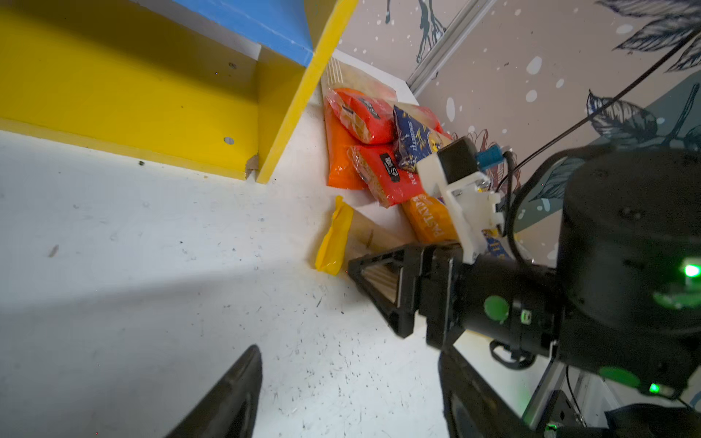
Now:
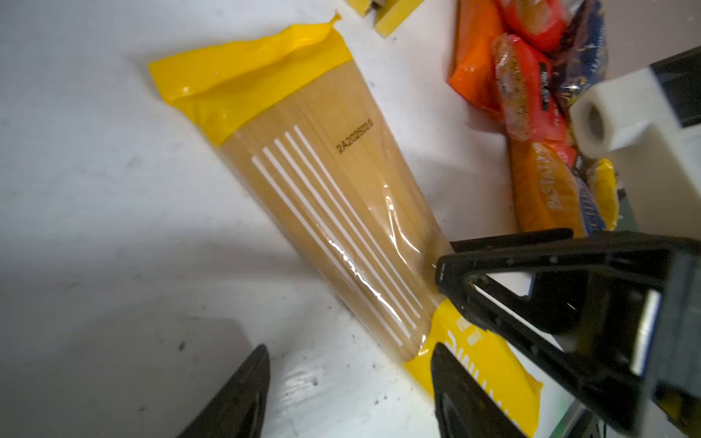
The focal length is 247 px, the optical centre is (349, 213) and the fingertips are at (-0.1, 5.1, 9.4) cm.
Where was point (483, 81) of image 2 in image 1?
[353, 174]
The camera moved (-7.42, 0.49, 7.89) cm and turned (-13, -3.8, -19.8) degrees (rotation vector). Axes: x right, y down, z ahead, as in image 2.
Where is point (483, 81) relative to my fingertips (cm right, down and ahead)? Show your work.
In image 1: (353, 174)
Lens distortion: small
Without the rotation = (353, 174) rotated by (13, 3.8, 19.8) degrees = (394, 121)
Disparity in x = 394 - 483 = -89 px
Pixels from centre = 394 - 349 = 45 px
Depth = (focal length * move right - pixels from centre * move ahead) / disparity = (247 * (-7.42) - 45 * 7.89) / (-89) = (-1832.74 - 355.05) / (-89) = -2187.79 / (-89) = 24.6 cm
Right of the camera ≈ 13.5 cm
Down from the camera ≈ -12.2 cm
From the fingertips = (right, down, depth) - fingertips = (13.5, -12.2, 24.6) - (-0.1, 5.1, 9.4) = (13.6, -17.3, 15.2) cm
Between the fingers? no
